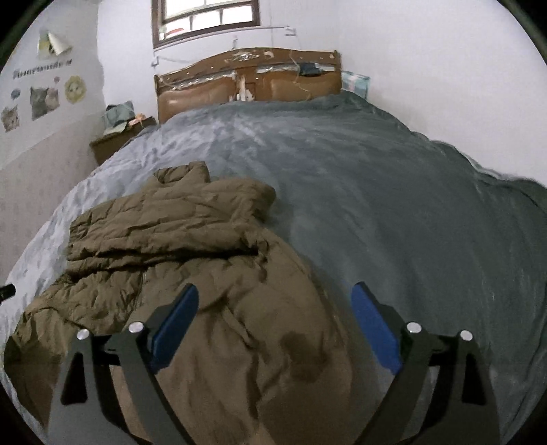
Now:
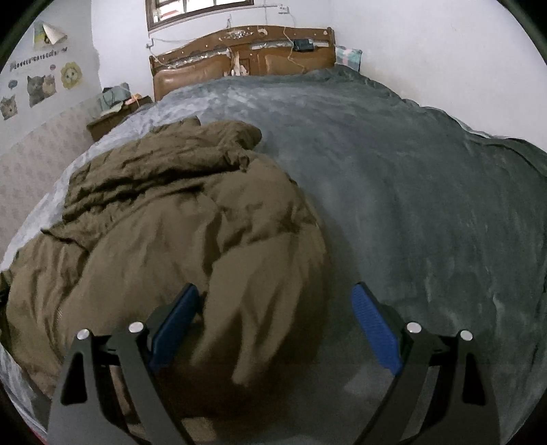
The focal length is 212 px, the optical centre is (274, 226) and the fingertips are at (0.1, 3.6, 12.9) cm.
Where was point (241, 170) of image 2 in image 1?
[260, 256]
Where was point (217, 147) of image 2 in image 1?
[232, 224]
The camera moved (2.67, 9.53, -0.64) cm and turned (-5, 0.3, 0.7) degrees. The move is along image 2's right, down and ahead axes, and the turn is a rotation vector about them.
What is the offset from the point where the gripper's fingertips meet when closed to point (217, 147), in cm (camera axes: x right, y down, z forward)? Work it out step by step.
In image 1: (232, 224)
Lens distortion: too large to triangulate
Depth by eye ≈ 30.9 cm
Right of the camera ≈ -9.0 cm
Down from the camera ≈ -12.4 cm
From the fingertips = (right, down, depth) − fingertips = (-9.0, -12.4, 30.9) − (0.1, 3.6, 12.9) = (-9.1, -16.0, 18.0) cm
Is that point where the fingertips would close? no
